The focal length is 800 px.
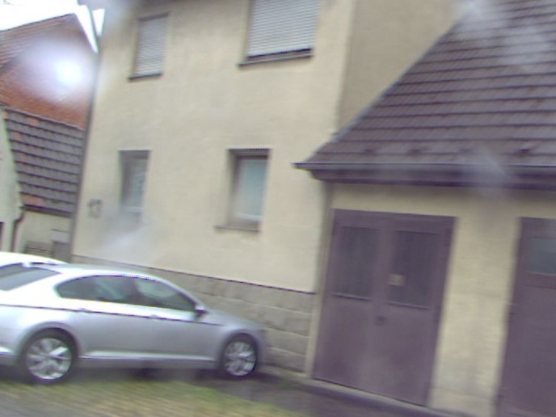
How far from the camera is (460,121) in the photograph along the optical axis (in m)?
11.4

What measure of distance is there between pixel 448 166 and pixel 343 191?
2550mm

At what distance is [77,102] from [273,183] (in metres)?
19.9

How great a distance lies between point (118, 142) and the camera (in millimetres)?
17871

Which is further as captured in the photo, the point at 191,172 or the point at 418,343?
the point at 191,172

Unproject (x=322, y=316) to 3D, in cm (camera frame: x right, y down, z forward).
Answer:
(71, 161, 1239)

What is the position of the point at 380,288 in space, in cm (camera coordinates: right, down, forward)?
(151, 113, 1159)

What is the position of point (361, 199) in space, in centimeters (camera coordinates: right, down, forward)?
(129, -14, 1224)

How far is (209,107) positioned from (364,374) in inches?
247

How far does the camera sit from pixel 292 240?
13180mm

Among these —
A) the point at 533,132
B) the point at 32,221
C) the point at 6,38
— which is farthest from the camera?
the point at 6,38

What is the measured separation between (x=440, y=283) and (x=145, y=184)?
7735mm

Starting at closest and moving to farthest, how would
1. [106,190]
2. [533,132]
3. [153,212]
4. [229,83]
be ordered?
[533,132]
[229,83]
[153,212]
[106,190]

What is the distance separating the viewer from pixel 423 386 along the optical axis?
1072 centimetres

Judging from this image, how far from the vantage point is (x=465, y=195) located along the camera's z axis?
35.1ft

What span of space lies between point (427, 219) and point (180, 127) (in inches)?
258

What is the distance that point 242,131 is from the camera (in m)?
14.7

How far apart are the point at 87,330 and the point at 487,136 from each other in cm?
569

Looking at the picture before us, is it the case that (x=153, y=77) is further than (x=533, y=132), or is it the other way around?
(x=153, y=77)

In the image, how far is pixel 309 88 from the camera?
529 inches

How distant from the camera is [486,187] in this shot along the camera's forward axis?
34.0ft

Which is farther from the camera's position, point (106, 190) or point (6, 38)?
point (6, 38)

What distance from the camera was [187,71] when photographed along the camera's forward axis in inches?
642
